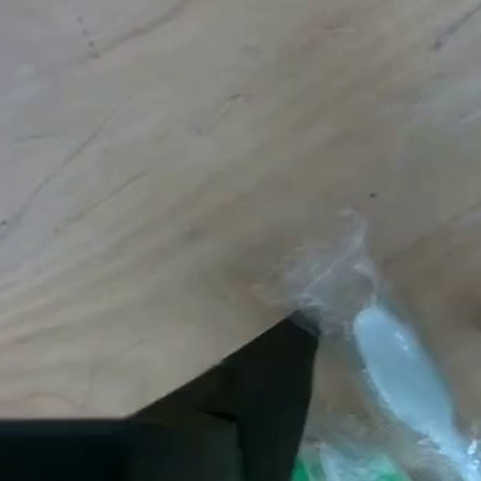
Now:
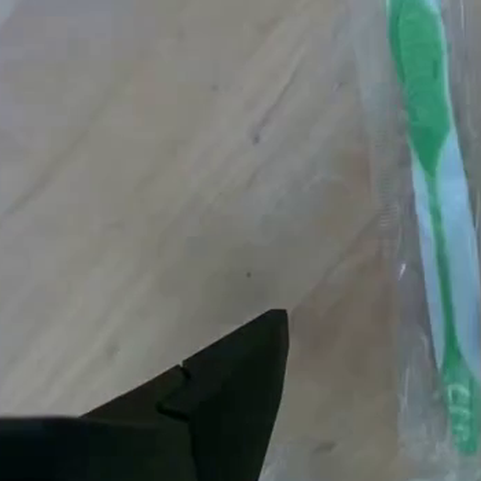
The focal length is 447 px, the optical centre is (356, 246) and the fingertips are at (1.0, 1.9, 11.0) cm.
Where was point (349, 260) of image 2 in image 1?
[480, 212]
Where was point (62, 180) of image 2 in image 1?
out of view
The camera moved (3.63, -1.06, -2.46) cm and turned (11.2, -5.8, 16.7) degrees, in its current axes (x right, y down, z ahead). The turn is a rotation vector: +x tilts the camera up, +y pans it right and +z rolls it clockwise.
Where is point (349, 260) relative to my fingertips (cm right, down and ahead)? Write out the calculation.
In image 1: (480, 212)
Lens distortion: small
Without the rotation = (480, 212) rotated by (-11.2, 5.8, -16.7) degrees = (526, 257)
Disparity in x = 526 - 349 = 177 px
Pixels from centre = 526 - 356 = 170 px
Depth = (focal length * move right - pixels from centre * move ahead) / disparity = (447 * 3.63 - 170 * (-2.46)) / 177 = (1622.61 - (-418.2)) / 177 = 2040.81 / 177 = 11.5 cm
Right of the camera = (x - centre x) * depth / focal length = (349 - 356) * 11.5 / 447 = -0.2 cm
Down from the camera = (y - centre y) * depth / focal length = (260 - 246) * 11.5 / 447 = 0.4 cm
From the fingertips = (right, down, depth) - fingertips = (-0.2, 0.4, 11.5) - (1.0, 1.9, 11.0) = (-1.2, -1.5, 0.5) cm
Would closing now pinch that exact spot? maybe
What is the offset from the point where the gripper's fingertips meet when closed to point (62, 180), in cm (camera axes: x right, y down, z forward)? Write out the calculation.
In image 1: out of view, so can't triangulate
Depth ≈ 10.9 cm
Right of the camera = (x - centre x) * depth / focal length = (62 - 356) * 10.9 / 447 = -7.2 cm
Down from the camera = (y - centre y) * depth / focal length = (180 - 246) * 10.9 / 447 = -1.6 cm
From the fingertips = (right, down, depth) - fingertips = (-7.2, -1.6, 10.9) - (1.0, 1.9, 11.0) = (-8.2, -3.5, -0.1) cm
Would closing now pinch that exact spot? no
